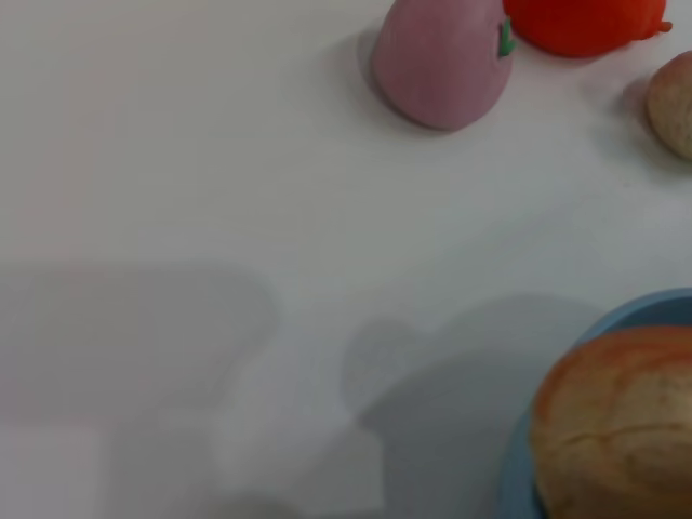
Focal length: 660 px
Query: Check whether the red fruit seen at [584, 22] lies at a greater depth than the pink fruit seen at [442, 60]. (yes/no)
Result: yes
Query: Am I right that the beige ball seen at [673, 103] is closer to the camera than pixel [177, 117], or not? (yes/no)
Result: no
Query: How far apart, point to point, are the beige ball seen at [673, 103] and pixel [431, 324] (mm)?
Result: approx 175 millimetres
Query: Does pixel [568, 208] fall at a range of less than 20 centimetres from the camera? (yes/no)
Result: no
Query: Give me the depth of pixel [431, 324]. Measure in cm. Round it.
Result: Pixel [431, 324] sits about 26 centimetres away.
